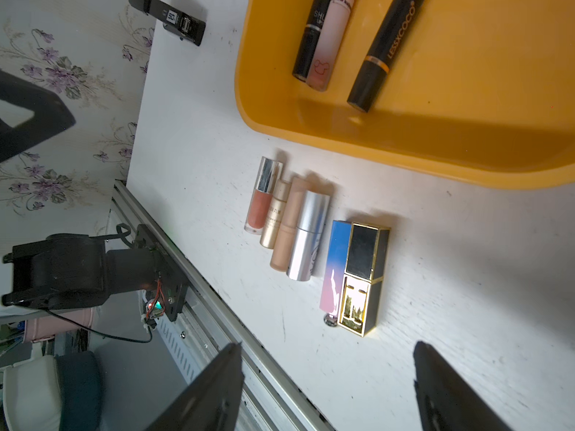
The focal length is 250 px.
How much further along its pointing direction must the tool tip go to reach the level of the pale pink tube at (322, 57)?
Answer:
I'd say 18.4 centimeters.
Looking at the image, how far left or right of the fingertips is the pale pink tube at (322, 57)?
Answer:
My estimate is 0.3 centimeters to the left.
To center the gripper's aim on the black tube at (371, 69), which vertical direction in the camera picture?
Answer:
Move the hand up.
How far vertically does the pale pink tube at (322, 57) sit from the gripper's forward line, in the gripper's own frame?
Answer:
10.9 centimeters up in the wrist view.
